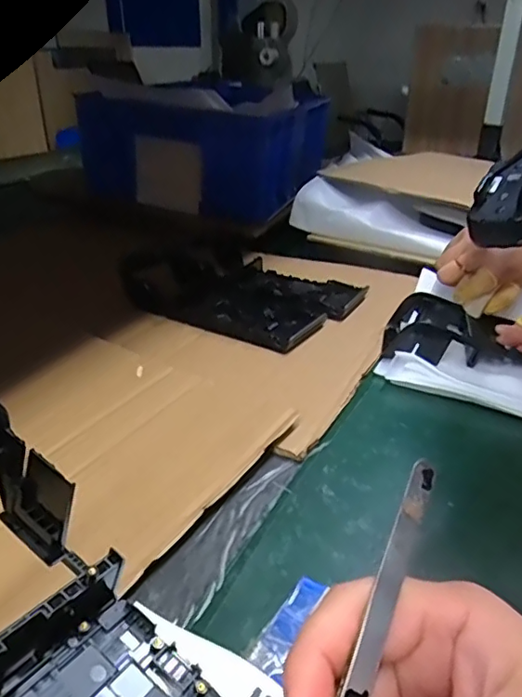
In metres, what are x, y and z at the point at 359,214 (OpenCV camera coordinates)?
(0.130, -0.177, 0.728)

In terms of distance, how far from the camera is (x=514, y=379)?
18.04 inches

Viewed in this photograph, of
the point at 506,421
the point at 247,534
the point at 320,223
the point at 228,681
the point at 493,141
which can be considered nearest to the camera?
the point at 228,681

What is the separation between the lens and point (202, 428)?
38.9cm

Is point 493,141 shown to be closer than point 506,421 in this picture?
No

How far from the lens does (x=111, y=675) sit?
16.9 cm

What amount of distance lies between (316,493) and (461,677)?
21.0cm

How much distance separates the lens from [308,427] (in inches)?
15.83

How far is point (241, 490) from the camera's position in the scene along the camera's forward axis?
1.164 ft

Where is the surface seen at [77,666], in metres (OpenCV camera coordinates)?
(-0.056, 0.097, 0.168)

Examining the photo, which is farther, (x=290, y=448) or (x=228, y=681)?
(x=290, y=448)

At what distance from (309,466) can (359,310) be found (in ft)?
0.82

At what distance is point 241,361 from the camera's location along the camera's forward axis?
48.0 centimetres

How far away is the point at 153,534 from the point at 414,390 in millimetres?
256

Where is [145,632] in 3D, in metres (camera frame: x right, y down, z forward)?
(-0.039, 0.095, 0.185)

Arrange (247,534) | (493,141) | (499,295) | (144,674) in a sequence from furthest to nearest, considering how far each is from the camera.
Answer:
(493,141) → (499,295) → (247,534) → (144,674)

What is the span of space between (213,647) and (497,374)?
0.33 metres

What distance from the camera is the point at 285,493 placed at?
1.163 feet

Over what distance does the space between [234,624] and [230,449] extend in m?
0.12

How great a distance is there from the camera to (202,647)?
25.5 cm

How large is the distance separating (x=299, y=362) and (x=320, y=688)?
344 millimetres

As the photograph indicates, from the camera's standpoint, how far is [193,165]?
2.511ft

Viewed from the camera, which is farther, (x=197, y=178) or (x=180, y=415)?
(x=197, y=178)
